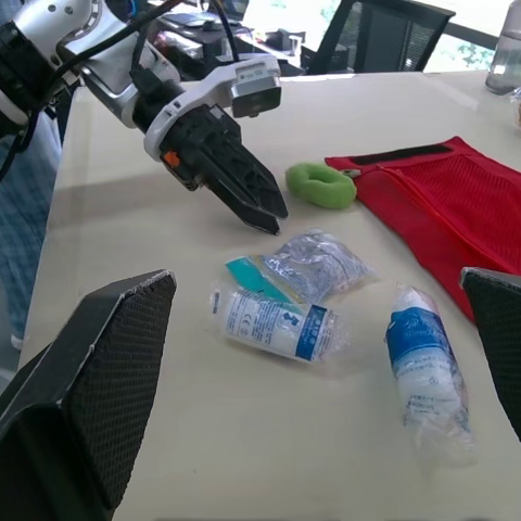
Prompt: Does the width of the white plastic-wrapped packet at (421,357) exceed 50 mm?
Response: No.

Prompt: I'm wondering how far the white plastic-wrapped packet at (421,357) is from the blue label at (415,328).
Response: 21 mm.

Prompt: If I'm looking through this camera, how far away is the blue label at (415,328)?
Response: 251 mm.

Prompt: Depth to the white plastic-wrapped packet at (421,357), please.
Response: 235 mm.

